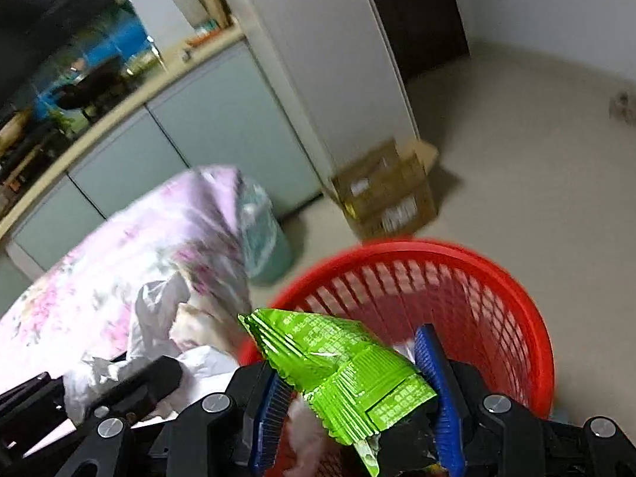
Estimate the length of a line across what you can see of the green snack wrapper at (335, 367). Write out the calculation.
Physical size ~ 2.7 cm
Endpoints: (305, 399), (369, 333)
Size in the image = sqrt((369 - 305)**2 + (399 - 333)**2) = 92 px
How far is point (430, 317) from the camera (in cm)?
29.6
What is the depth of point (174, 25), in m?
1.224
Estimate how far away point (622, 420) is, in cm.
58.1
